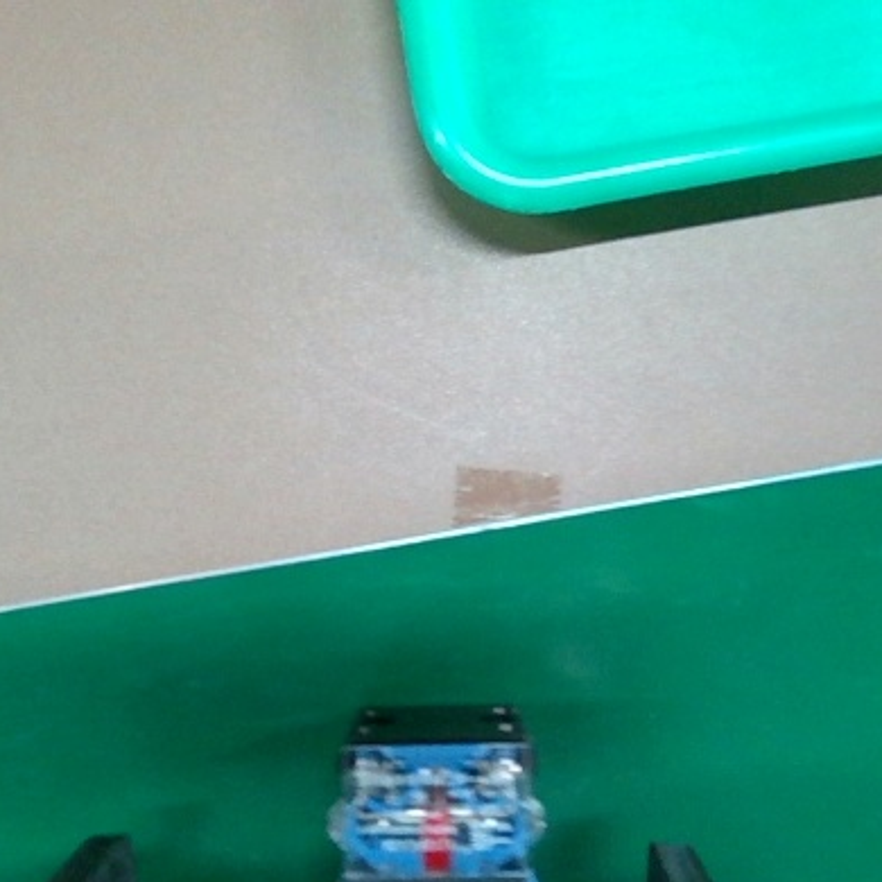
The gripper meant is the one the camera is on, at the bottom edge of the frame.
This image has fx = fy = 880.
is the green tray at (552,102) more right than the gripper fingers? yes
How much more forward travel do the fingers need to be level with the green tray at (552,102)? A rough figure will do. 10 cm
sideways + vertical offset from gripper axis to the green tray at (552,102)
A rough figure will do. right: 4 cm / up: 17 cm
